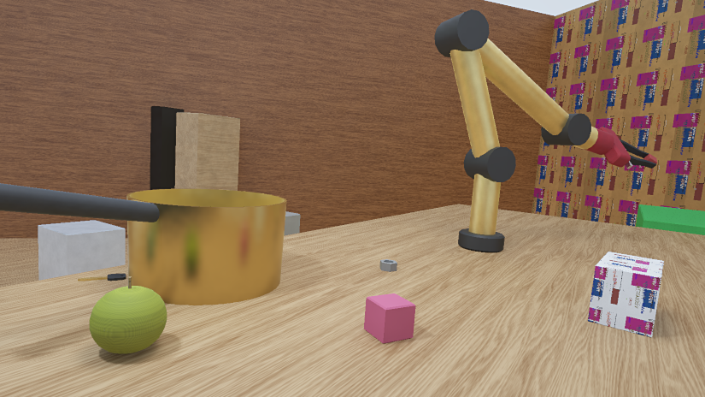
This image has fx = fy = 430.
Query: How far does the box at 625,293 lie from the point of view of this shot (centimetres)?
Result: That's 50.0 centimeters.
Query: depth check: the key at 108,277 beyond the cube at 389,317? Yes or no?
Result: yes
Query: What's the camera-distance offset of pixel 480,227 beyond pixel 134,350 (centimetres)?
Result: Something like 54.2 centimeters.
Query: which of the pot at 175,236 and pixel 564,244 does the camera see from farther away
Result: Pixel 564,244, I'd say.
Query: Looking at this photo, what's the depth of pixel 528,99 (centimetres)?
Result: About 92.6 centimeters from the camera.
